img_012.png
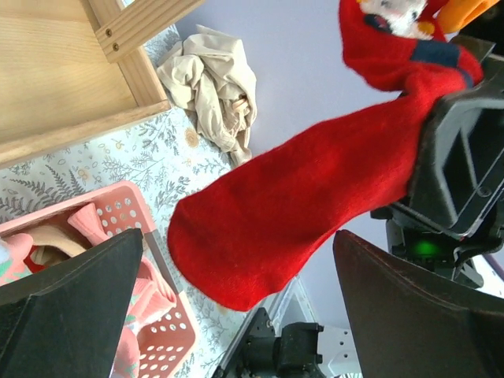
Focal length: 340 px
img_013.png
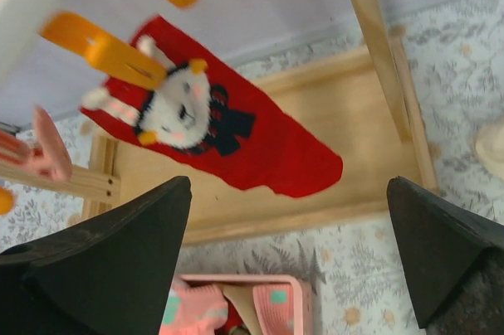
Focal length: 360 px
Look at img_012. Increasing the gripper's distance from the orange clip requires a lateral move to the left.
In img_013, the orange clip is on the left.
